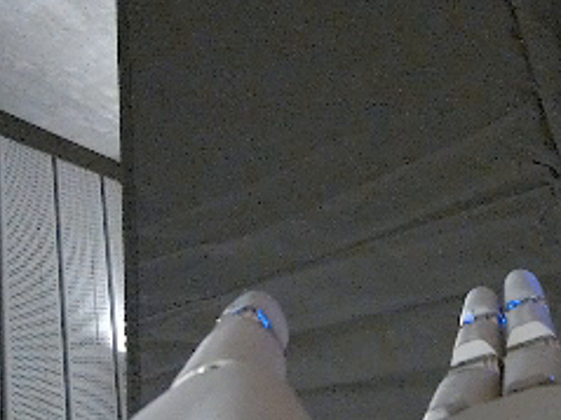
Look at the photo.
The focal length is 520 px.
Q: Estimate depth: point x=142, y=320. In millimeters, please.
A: ~998 mm
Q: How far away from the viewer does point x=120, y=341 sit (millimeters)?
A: ~1988 mm
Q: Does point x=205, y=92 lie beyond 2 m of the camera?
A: nope
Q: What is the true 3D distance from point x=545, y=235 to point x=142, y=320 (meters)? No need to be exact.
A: ~0.71 m
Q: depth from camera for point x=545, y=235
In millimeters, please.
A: ~622 mm
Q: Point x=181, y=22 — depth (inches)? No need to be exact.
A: ~44 in
